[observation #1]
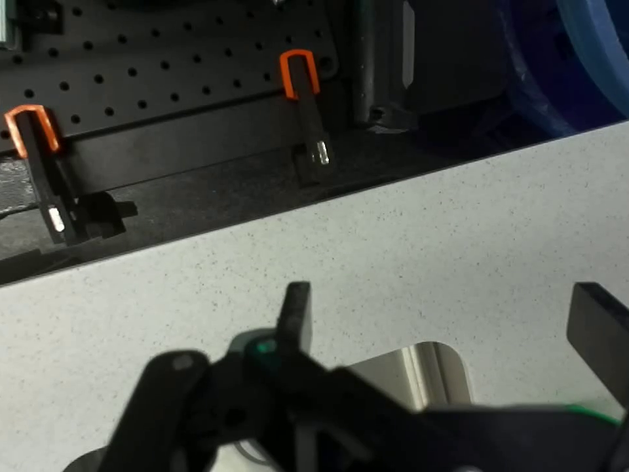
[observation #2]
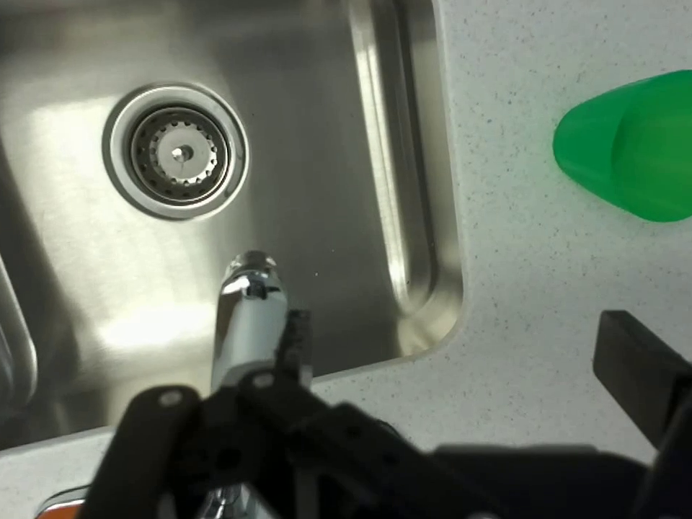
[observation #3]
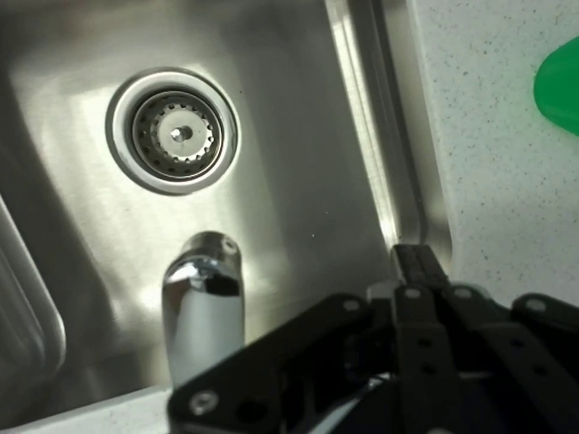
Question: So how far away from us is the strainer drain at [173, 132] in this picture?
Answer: ~44.5 cm.

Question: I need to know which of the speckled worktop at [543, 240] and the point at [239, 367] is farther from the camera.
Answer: The speckled worktop at [543, 240].

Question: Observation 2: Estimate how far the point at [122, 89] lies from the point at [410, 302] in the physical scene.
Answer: ~30.9 cm.

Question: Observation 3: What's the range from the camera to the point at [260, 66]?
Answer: ~41.2 cm.

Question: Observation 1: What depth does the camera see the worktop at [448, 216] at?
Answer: ~43.9 cm.

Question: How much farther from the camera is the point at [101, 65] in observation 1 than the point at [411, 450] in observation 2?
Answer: 29.9 cm.

